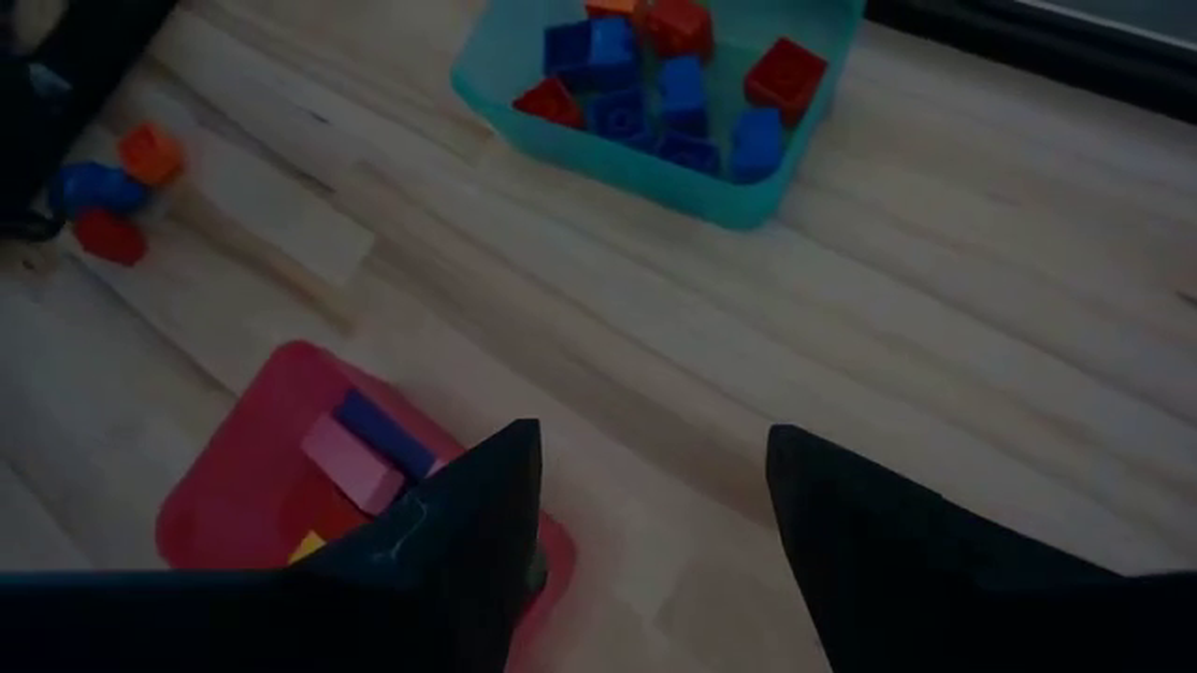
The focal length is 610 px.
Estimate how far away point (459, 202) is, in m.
0.380
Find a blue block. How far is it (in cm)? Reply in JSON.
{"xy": [363, 419], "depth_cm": 33.7}
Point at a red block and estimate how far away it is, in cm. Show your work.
Position in the image: (782, 77)
Edges: (767, 106), (804, 49)
Size in pixels = √((804 - 767)² + (106 - 49)²) = 68 px
True size ≈ 3.6 cm
Depth = focal length · true size / size in pixels = 610 · 3.6 / 68 = 32.3 cm
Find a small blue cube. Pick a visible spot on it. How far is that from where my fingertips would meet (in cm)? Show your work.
Where the fingertips would meet: pixel (663, 443), depth ≈ 10.9 cm
Small blue cube: pixel (679, 83), depth ≈ 32.1 cm
Ahead = object depth - fingertip depth = 32.1 - 10.9 = 21.2 cm
Right of the fingertips ≈ 2.9 cm
Down from the fingertips ≈ -15.5 cm
Distance = √(ahead² + right² + down²) = √(21.2² + 2.9² + (-15.5)²) = 26.4 cm
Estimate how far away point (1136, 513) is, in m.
0.256
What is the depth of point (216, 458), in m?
0.307
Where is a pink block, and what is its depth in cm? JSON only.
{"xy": [363, 475], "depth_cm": 31.4}
